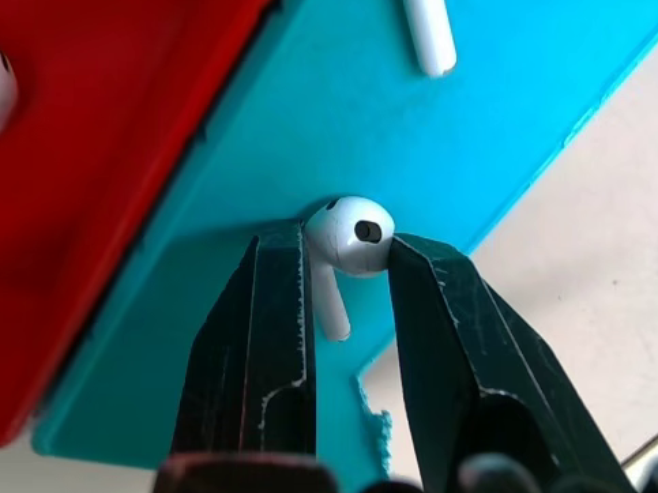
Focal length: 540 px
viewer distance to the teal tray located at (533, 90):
10.6 cm
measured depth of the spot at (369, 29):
8.5 cm
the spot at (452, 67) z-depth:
9.5 cm
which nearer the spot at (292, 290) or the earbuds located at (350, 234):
the spot at (292, 290)
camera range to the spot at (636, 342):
18.9 cm
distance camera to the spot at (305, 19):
8.0 cm
